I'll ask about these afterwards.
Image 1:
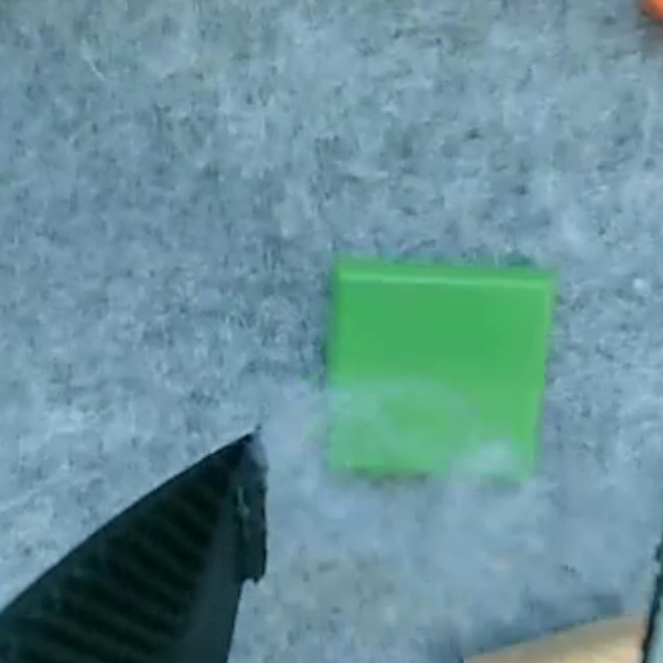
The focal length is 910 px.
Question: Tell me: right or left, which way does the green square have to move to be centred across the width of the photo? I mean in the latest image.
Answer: left

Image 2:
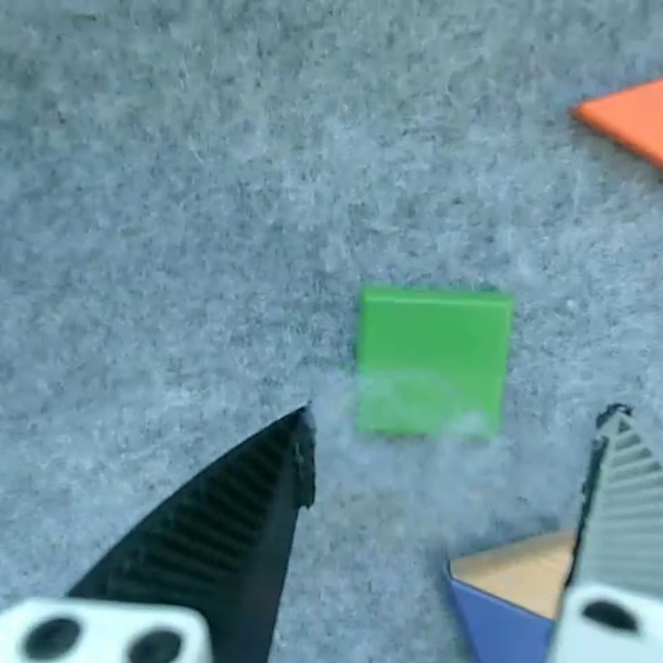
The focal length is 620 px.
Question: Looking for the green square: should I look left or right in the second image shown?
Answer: right

